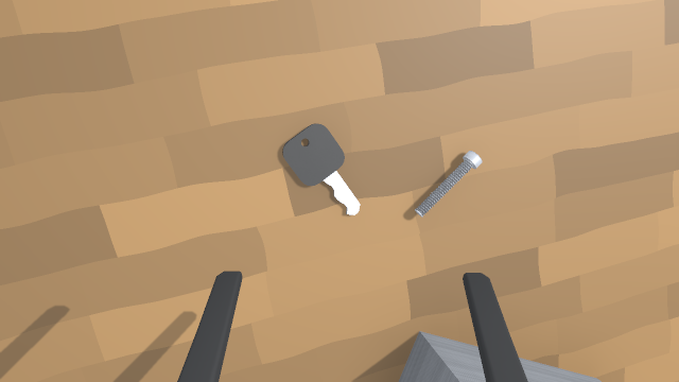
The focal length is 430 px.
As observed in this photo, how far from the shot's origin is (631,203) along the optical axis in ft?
0.86

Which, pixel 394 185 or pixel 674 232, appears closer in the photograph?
pixel 394 185

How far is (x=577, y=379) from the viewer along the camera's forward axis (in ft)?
0.87

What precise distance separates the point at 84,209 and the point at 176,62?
0.08 m

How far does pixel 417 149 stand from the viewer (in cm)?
22.5

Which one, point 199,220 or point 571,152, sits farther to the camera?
point 571,152

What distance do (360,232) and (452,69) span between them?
0.10 m

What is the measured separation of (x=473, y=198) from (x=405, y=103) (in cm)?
6.6

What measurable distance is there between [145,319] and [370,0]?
189mm

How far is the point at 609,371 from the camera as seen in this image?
284 mm

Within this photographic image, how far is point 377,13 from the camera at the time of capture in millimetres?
207

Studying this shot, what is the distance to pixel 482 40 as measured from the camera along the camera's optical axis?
0.727ft

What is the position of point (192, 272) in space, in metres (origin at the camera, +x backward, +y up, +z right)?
(-0.211, -0.040, -0.072)

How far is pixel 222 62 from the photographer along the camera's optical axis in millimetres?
196

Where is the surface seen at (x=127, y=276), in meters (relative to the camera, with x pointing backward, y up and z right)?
(-0.205, -0.041, -0.101)

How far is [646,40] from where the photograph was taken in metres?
0.24

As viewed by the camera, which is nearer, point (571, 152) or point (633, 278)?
point (571, 152)
